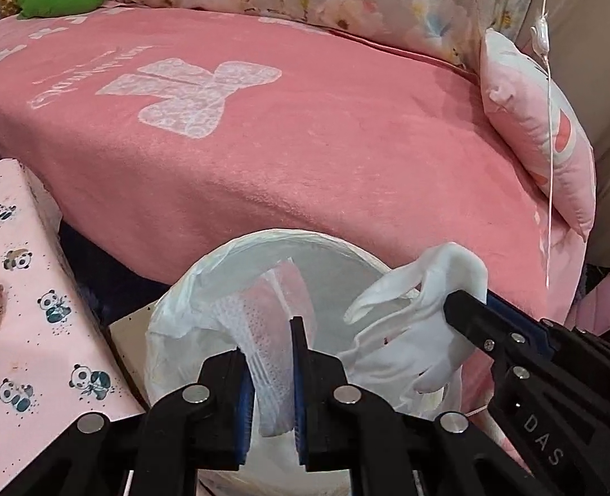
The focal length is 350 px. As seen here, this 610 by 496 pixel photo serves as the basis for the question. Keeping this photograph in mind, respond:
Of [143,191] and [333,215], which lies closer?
[333,215]

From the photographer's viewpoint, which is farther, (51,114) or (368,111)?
(368,111)

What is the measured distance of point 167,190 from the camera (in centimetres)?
37.3

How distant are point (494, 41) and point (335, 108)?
47.2cm

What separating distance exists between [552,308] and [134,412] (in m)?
0.79

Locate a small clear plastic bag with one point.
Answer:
[268, 322]

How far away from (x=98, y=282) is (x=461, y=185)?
0.61 metres

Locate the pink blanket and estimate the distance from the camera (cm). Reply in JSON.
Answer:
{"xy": [324, 125], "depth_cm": 44.7}

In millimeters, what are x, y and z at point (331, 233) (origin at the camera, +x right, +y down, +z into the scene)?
(27, -15, 351)

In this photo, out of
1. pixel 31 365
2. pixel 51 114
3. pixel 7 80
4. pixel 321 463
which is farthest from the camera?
pixel 7 80

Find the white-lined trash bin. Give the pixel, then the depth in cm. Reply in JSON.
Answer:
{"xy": [324, 249], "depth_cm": 34.9}

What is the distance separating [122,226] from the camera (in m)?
0.44

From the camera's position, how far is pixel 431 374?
0.518 feet

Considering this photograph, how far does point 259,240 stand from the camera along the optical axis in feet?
1.08

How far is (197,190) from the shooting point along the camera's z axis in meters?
0.36

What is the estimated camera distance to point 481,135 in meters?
0.54

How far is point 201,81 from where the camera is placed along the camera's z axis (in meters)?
0.47

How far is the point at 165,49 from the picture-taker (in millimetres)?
546

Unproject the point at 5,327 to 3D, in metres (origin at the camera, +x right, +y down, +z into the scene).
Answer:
(-0.258, 0.073, 0.211)

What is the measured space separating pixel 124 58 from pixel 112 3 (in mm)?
660
